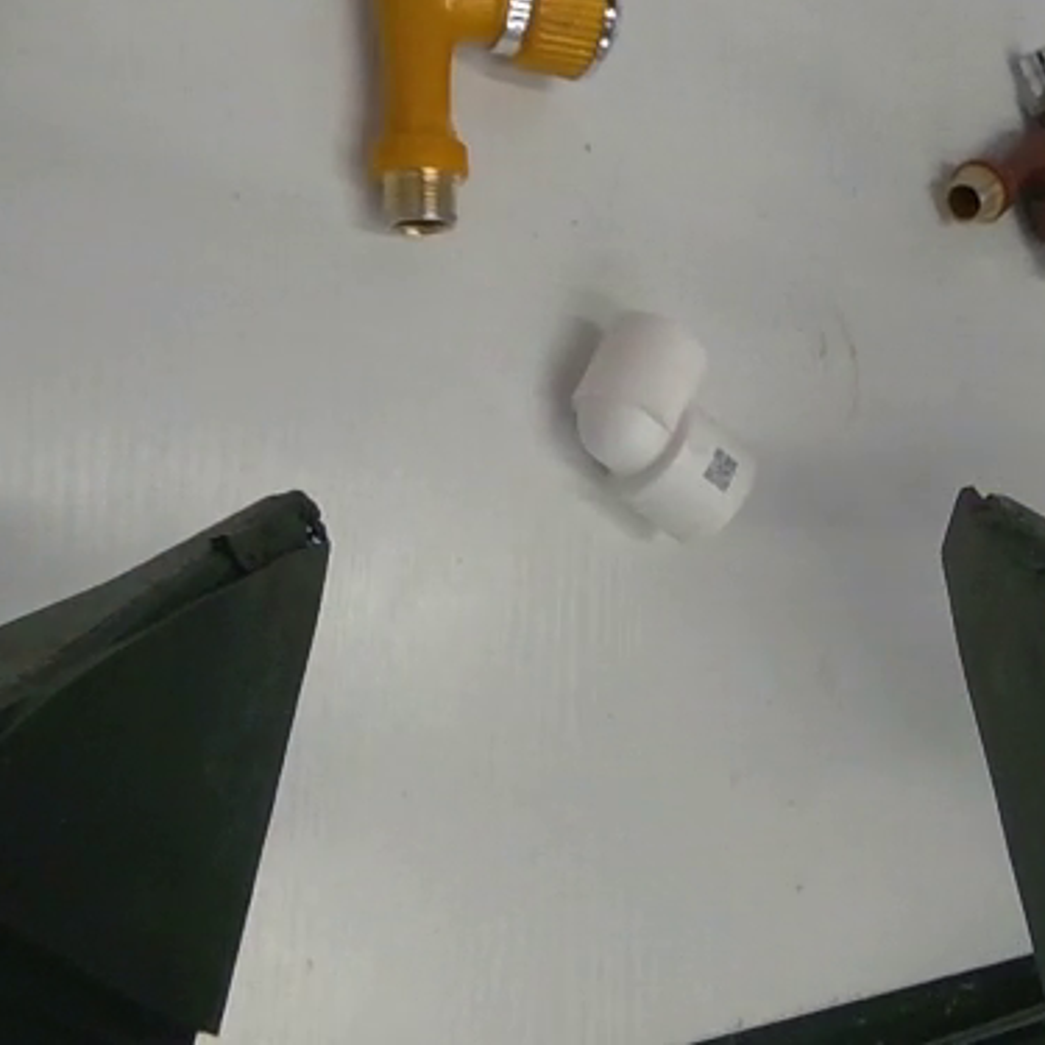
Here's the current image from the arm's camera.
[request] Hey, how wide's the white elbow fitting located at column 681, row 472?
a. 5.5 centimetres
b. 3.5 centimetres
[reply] b
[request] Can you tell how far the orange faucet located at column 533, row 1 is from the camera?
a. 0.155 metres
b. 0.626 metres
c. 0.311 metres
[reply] c
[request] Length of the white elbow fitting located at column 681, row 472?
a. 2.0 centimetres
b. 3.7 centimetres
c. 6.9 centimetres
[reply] c
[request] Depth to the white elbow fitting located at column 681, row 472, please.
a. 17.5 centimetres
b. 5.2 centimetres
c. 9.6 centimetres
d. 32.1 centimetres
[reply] d
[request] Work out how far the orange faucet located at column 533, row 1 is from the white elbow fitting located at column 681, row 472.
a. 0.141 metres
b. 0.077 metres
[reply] a
